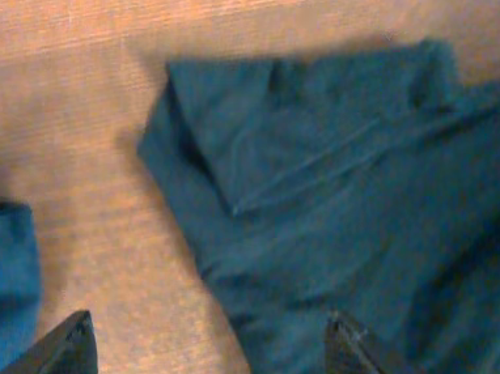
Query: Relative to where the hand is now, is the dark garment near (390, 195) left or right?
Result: Right
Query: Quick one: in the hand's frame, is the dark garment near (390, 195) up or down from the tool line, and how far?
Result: 3.0 cm down
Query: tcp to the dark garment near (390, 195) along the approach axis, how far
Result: ~12.1 cm
